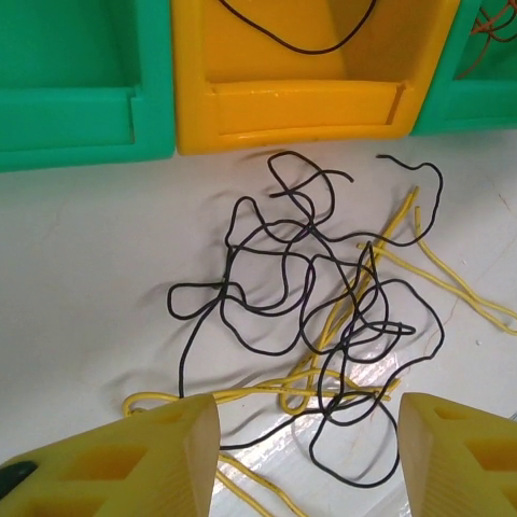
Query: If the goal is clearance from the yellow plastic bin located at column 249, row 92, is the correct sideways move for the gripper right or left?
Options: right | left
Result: right
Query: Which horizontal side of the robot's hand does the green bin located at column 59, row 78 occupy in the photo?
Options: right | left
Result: left
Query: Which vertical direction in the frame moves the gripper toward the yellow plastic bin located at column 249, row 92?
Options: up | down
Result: up
